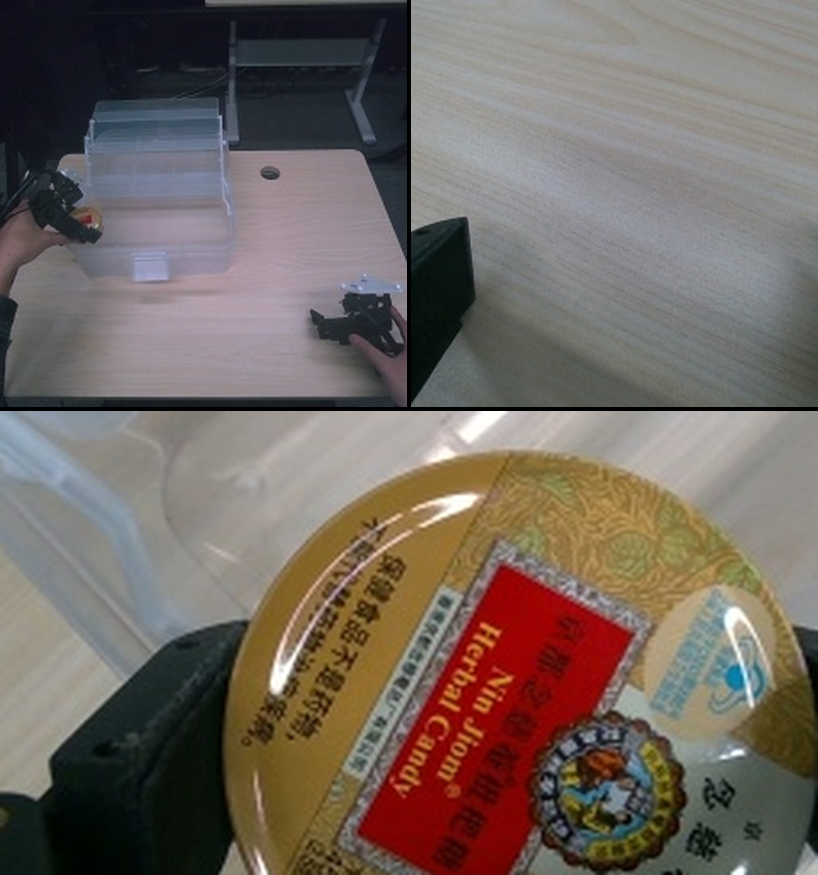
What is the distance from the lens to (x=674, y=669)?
3.02 inches

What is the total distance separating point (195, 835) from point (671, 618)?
0.190 feet

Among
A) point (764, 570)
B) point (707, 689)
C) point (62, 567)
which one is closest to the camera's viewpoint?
point (707, 689)

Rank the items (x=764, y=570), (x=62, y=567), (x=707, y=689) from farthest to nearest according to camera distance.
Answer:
(x=62, y=567)
(x=764, y=570)
(x=707, y=689)

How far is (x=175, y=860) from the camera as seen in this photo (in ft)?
0.24

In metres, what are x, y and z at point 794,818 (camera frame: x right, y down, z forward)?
(0.043, 0.020, 0.077)

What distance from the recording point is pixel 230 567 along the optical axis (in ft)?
0.73

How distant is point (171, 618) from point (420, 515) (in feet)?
0.53

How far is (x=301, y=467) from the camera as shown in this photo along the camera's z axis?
8.74 inches

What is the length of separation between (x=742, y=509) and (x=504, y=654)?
16.4 cm

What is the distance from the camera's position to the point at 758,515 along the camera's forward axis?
20.6cm

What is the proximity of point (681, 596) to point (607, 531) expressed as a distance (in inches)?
0.43

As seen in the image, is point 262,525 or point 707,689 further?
point 262,525

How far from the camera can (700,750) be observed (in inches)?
3.01

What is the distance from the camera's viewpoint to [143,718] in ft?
0.24

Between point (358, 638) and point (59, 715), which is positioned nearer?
point (358, 638)

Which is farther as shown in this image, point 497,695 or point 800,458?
point 800,458

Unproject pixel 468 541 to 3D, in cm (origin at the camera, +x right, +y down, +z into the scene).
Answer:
(0.7, -1.1, 7.8)

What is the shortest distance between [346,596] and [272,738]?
0.059ft

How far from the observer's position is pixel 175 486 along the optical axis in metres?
0.23

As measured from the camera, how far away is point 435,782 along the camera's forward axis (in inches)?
3.06

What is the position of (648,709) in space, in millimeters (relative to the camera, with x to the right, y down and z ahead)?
(27, 7, 77)
